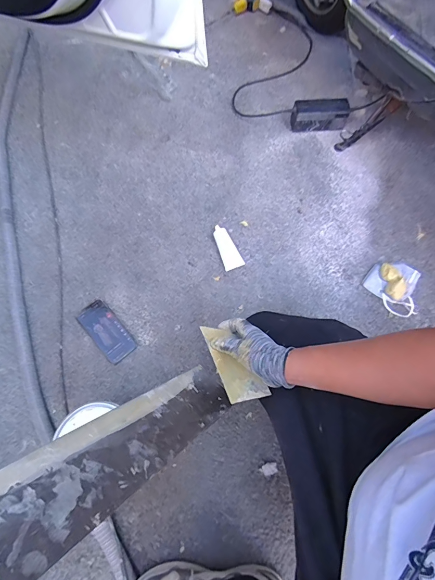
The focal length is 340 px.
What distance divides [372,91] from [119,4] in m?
0.90

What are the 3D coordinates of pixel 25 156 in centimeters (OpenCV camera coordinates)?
(-60.7, -42.0, 108.6)

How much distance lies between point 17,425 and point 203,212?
70.6 centimetres

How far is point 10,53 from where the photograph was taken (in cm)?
129.1

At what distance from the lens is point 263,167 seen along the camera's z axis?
1.05 m

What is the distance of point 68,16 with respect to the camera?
726 mm

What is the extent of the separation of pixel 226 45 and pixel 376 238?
90.2cm

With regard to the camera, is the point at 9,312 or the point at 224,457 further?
the point at 9,312

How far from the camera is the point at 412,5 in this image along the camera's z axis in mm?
881

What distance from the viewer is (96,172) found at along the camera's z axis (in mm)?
1056

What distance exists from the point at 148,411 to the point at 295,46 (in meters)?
1.41

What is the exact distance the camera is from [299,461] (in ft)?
1.59

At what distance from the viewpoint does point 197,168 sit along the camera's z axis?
3.448ft

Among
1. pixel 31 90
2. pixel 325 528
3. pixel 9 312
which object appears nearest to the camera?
pixel 325 528

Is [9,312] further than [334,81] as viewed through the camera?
No

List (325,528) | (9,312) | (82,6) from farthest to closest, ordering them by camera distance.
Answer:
(9,312) → (82,6) → (325,528)

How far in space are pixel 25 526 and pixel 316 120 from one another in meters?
1.15

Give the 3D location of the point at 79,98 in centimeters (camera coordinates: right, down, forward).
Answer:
(-47.3, -65.7, 118.3)

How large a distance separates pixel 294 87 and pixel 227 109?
257 mm

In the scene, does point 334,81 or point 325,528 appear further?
point 334,81

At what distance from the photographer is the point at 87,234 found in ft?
3.18

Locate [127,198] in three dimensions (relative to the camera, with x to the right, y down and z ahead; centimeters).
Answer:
(-26.3, -26.8, 101.0)

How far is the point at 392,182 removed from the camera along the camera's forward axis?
40.54 inches
